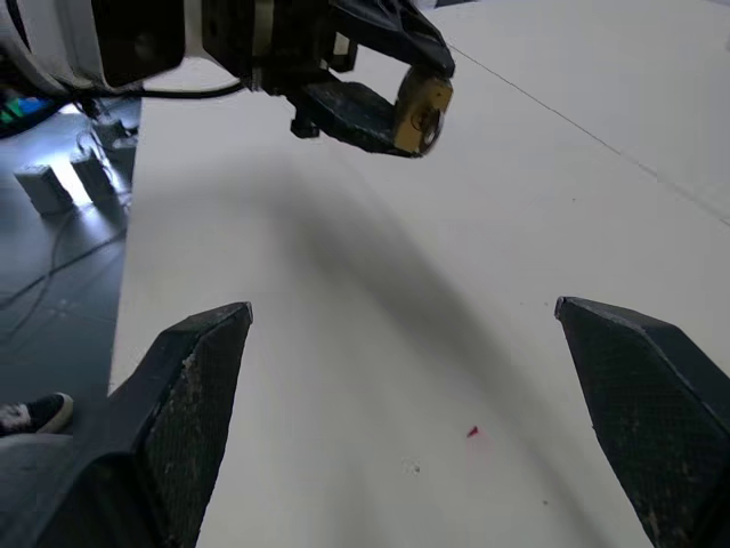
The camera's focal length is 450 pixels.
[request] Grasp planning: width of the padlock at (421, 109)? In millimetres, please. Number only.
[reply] 16
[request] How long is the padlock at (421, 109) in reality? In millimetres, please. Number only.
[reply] 25
